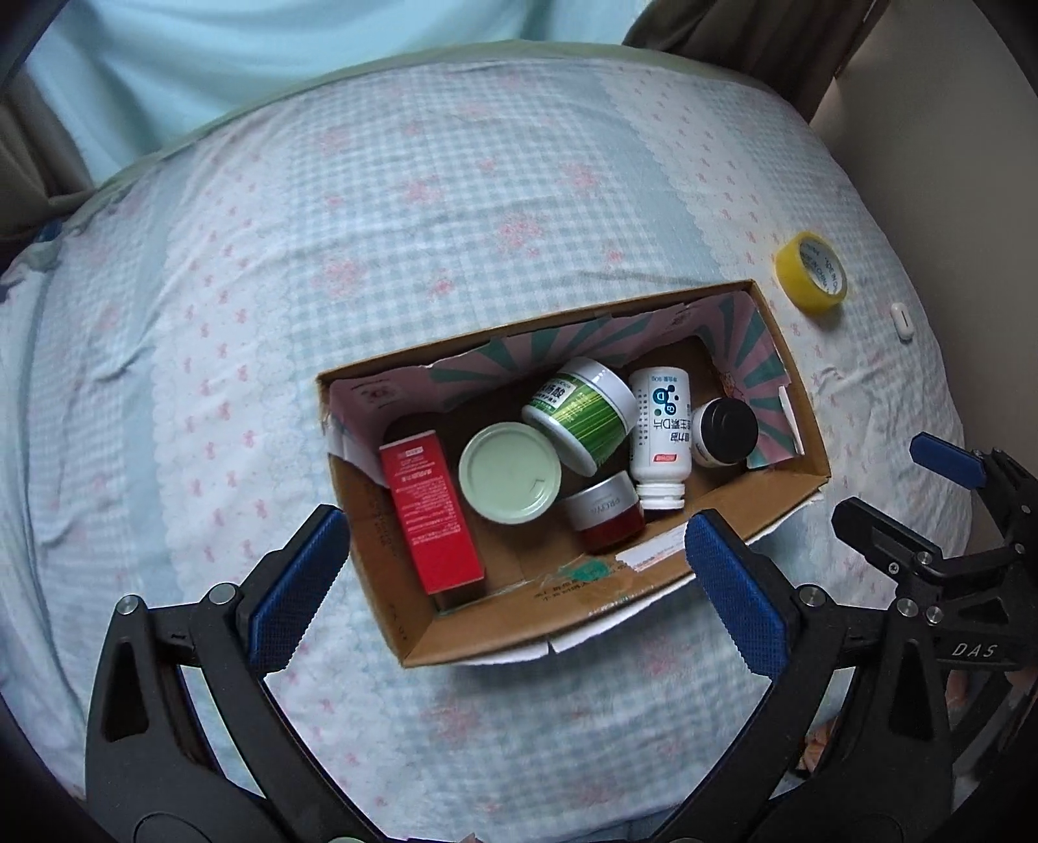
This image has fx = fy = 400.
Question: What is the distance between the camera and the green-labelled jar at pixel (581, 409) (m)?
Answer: 0.253 meters, roughly.

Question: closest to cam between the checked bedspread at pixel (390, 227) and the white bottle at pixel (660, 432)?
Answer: The white bottle, it seems.

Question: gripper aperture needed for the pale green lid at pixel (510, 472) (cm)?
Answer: I'd put it at 6.9 centimeters.

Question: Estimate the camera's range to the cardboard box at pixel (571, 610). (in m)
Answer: Looks like 0.198 meters.

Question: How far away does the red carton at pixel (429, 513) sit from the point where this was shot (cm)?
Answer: Roughly 24.8 centimeters.

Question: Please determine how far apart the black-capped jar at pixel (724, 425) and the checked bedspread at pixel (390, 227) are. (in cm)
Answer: approx 34.3 centimeters

